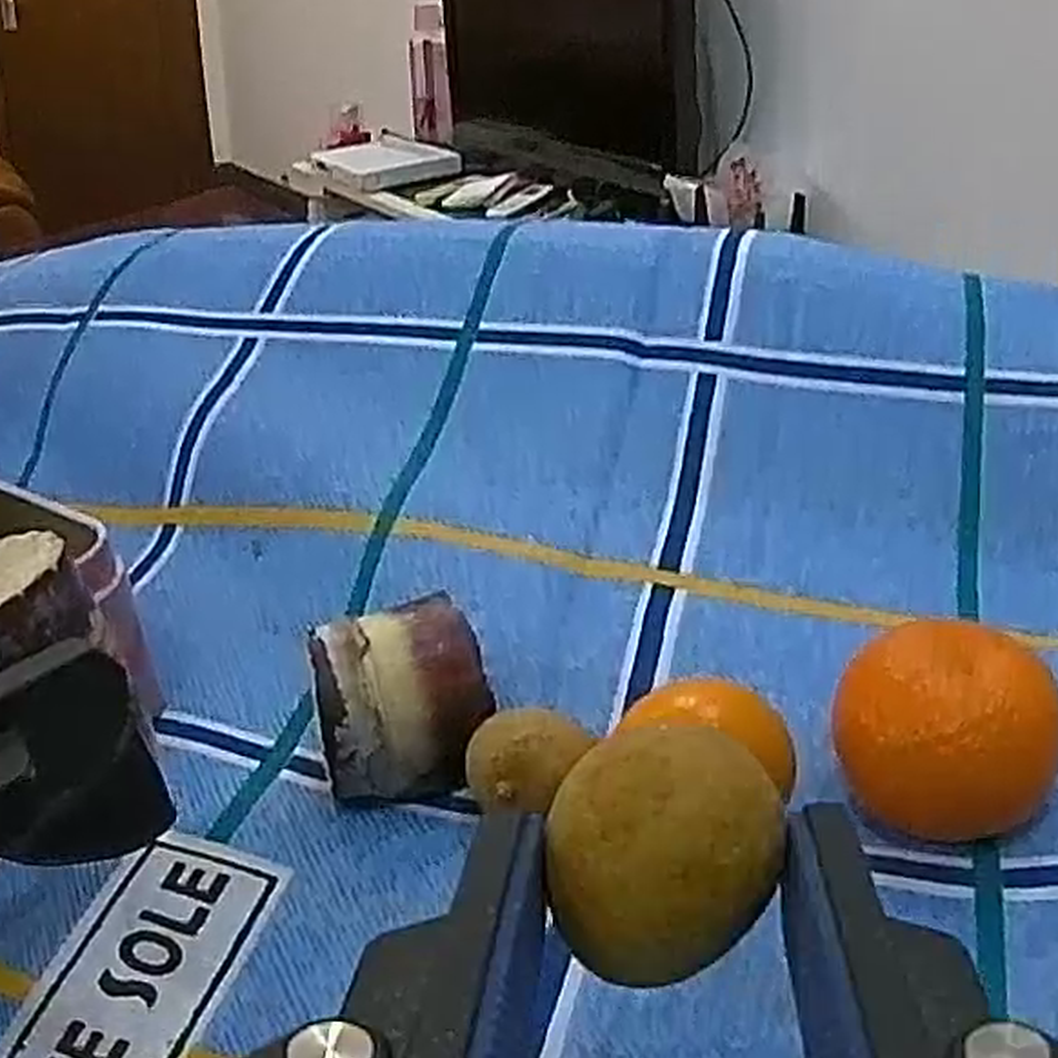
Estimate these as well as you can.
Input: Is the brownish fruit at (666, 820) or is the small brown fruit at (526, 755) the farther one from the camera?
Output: the small brown fruit
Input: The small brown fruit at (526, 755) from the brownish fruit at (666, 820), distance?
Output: 10.7 cm
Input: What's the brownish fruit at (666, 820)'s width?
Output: 2.4 cm
